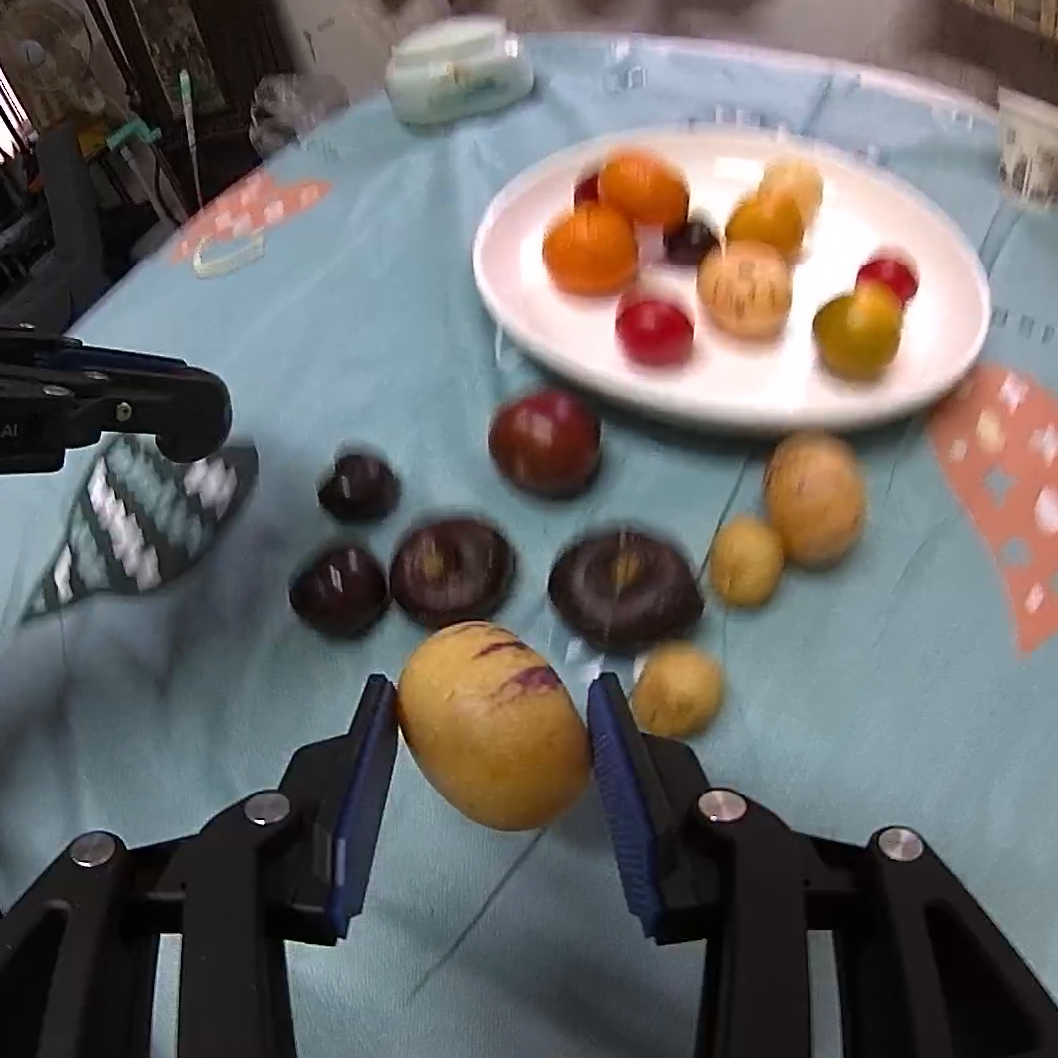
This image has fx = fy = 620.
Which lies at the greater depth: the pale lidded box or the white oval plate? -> The pale lidded box is the more distant one.
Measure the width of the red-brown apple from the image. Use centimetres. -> 4.0 cm wide.
